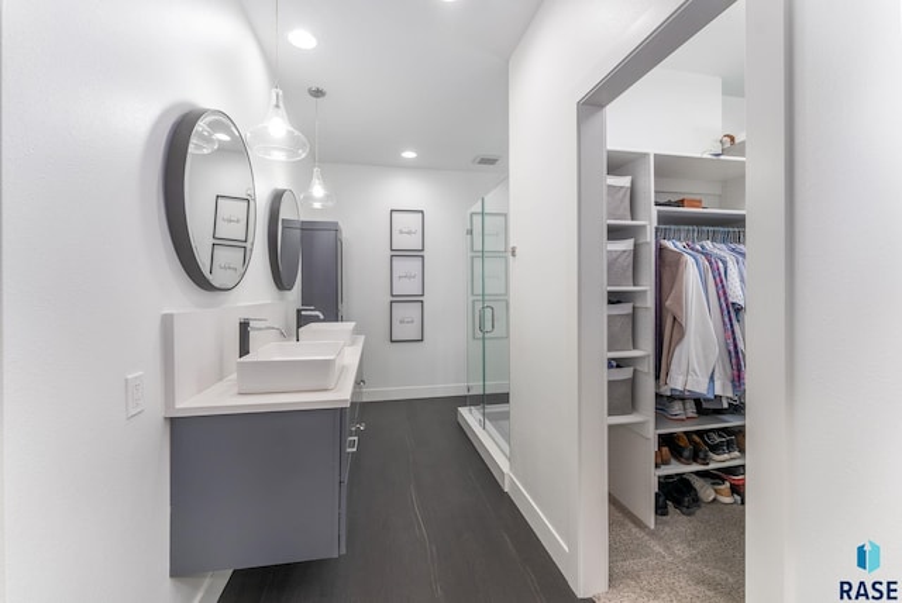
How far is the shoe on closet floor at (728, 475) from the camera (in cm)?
226.2
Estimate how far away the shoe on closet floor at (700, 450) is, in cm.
218.2
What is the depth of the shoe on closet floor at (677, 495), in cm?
220.3
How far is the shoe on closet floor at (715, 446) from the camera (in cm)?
220.3
